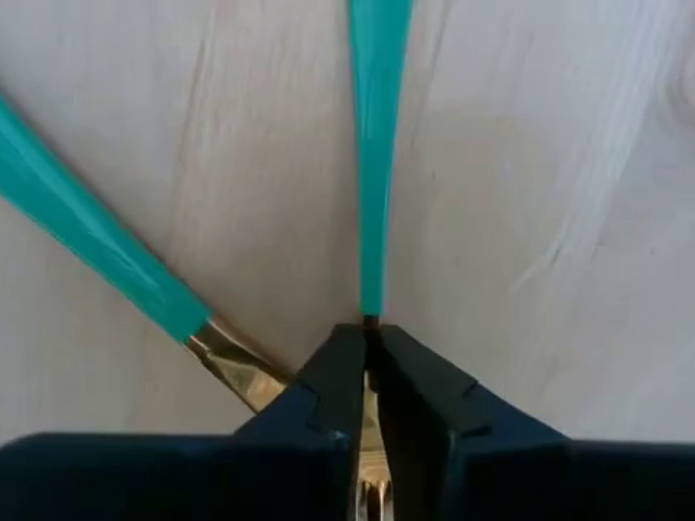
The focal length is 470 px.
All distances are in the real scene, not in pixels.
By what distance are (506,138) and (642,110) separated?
0.029 meters

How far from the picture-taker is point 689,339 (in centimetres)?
11.3

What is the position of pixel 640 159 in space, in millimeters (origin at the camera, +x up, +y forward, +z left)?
(21, 103, -61)

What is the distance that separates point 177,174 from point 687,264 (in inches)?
4.40

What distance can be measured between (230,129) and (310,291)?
3.7cm

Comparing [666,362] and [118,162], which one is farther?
[666,362]

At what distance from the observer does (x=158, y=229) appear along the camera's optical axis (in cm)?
9.3

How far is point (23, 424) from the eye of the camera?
3.81 inches

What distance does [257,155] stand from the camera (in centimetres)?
9.2

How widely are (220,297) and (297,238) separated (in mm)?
20

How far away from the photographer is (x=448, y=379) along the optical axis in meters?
0.076

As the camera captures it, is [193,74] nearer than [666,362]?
Yes

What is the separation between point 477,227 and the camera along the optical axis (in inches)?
3.99

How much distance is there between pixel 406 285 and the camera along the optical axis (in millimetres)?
102

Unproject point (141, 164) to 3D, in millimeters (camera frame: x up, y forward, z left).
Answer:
(19, 90, 41)

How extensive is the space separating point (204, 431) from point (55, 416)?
33 mm

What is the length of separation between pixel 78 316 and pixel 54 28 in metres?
0.056

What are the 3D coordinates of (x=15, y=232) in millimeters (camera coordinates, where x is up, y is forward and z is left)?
(6, 89, 67)

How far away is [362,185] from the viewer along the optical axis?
9.6 cm

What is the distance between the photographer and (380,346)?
0.093 metres

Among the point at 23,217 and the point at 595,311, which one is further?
the point at 595,311
